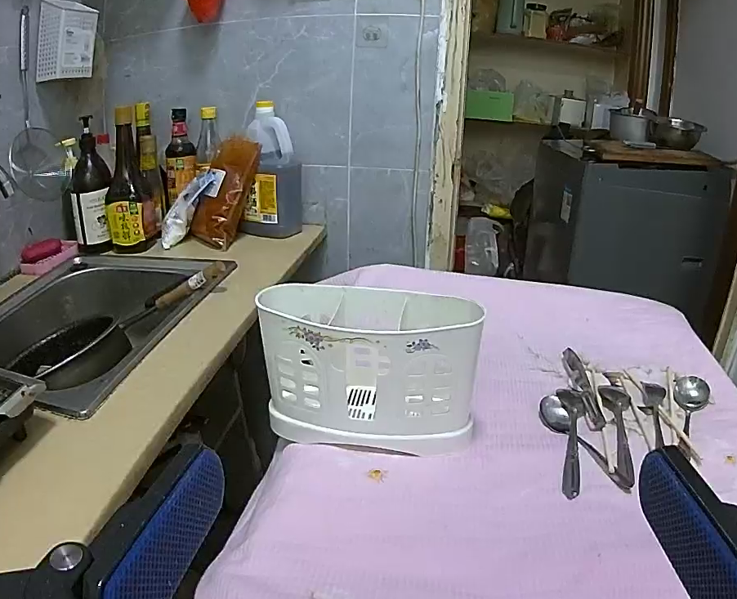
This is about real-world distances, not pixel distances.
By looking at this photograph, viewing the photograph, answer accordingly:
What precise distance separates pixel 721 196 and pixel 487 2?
1.31m

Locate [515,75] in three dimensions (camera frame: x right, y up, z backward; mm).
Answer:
(635, 1008, -2023)

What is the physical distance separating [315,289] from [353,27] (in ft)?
2.08

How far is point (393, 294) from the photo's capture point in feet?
1.45

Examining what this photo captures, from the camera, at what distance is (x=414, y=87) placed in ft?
2.87

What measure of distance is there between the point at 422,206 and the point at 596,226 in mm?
589

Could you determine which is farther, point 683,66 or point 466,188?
point 466,188

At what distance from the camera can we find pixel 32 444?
397 millimetres

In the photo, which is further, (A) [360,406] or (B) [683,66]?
(B) [683,66]

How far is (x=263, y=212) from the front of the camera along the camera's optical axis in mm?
915

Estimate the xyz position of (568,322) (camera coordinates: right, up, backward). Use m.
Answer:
(0.265, -0.030, -0.634)

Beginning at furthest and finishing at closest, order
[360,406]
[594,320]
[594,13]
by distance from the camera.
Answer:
1. [594,13]
2. [594,320]
3. [360,406]

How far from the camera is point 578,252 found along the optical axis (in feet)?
4.26

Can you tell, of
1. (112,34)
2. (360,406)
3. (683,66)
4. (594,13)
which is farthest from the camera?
(594,13)

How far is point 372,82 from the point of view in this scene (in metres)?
0.88

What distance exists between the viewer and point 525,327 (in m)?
0.63

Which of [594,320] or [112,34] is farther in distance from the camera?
[112,34]

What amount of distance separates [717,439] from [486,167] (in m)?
1.88

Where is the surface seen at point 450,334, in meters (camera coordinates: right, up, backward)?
(0.062, -0.027, -0.377)

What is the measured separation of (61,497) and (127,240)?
1.992 feet

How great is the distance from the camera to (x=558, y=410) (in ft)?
1.50

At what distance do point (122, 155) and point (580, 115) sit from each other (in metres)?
1.84

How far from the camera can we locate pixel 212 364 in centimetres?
55.1
